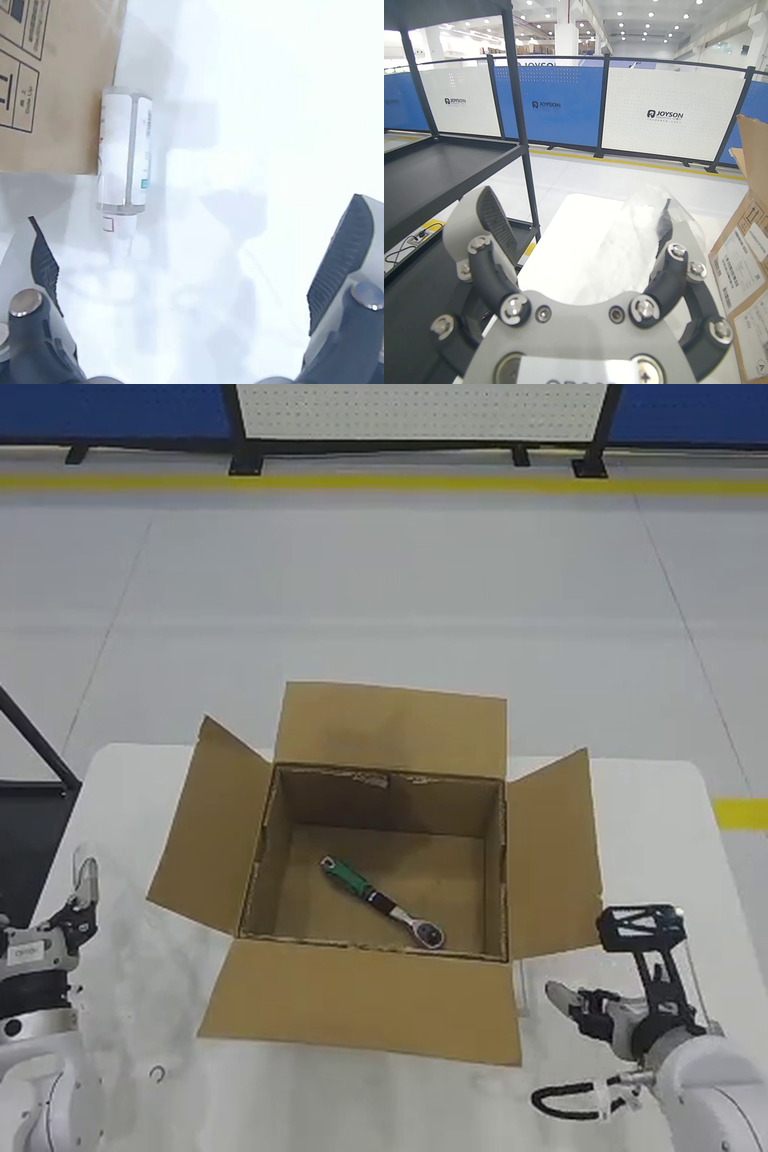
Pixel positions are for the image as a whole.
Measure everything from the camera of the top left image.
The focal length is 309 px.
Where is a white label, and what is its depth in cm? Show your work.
Pixel: (124, 149)
Edge pixels: (111, 204), (117, 94)
Size in the image = sqrt((117 - 111)^2 + (204 - 94)^2) = 110 px
True size ≈ 8.3 cm
Distance = focal length * true size / size in the image = 309 * 8.3 / 110 = 23.3 cm
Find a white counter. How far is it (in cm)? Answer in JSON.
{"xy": [346, 41], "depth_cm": 24.2}
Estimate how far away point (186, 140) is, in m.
0.263
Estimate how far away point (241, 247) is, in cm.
26.7
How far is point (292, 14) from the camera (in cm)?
24.4
